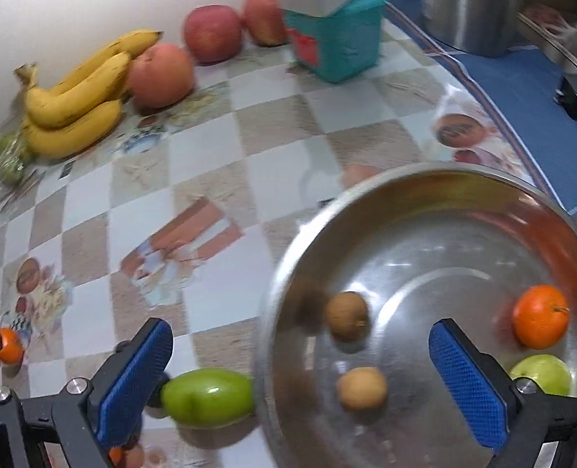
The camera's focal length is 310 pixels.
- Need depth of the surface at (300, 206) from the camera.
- 214 mm.
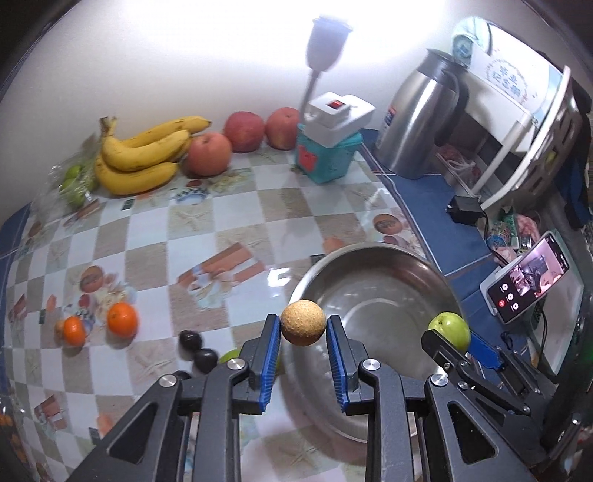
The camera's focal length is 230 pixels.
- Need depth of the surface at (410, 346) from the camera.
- 243 mm.
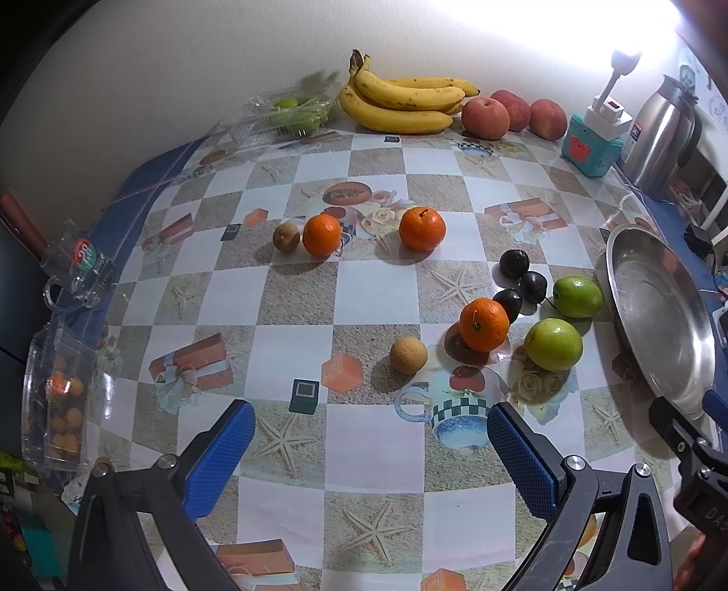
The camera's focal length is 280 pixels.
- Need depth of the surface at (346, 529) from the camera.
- 149 mm.
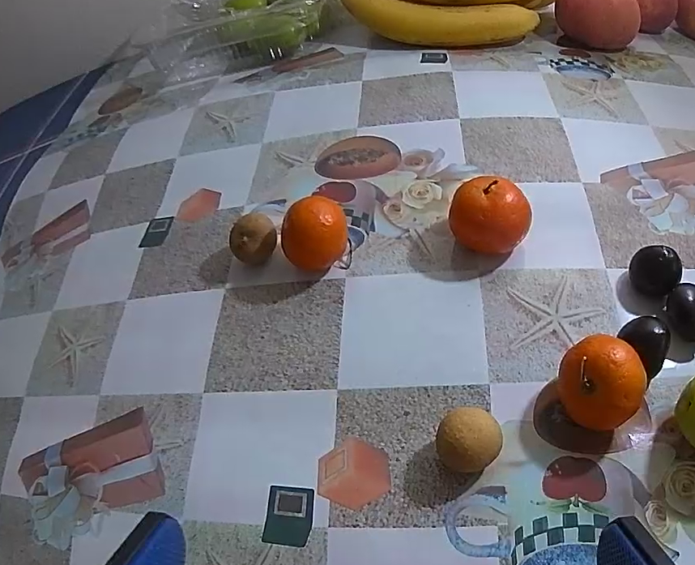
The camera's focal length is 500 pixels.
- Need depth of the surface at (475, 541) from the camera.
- 164 mm.
